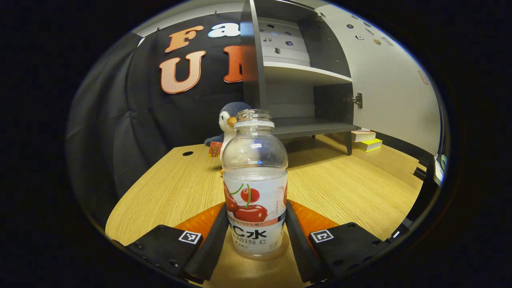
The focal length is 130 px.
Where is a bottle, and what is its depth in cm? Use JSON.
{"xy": [255, 158], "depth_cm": 10.3}
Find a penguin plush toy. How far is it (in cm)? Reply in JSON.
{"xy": [233, 107], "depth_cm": 31.6}
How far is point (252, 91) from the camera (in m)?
0.344
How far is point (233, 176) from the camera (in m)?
0.101
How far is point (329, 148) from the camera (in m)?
0.506
